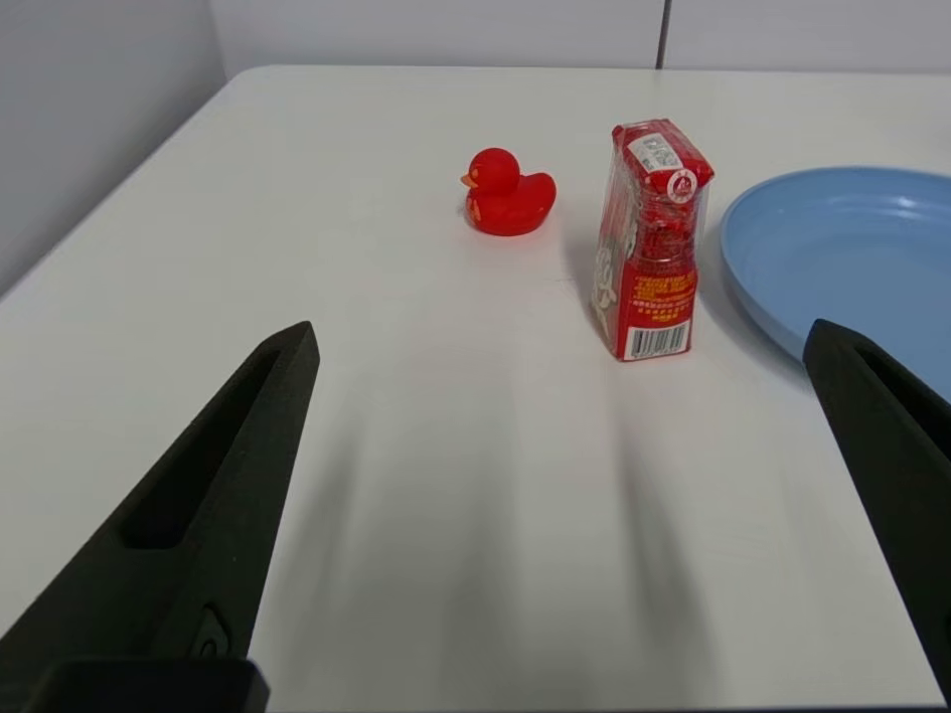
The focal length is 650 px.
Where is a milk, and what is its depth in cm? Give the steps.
Location: (651, 242)
Opposite edges: (635, 360), (666, 118)
Size in the image = sqrt((666 - 635)^2 + (360 - 118)^2) = 244 px
True size: about 9.9 cm
Depth = focal length * true size / size in the image = 650 * 9.9 / 244 = 26.4 cm
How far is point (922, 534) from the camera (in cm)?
8.7
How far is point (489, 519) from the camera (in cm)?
22.3
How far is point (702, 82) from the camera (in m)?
0.555
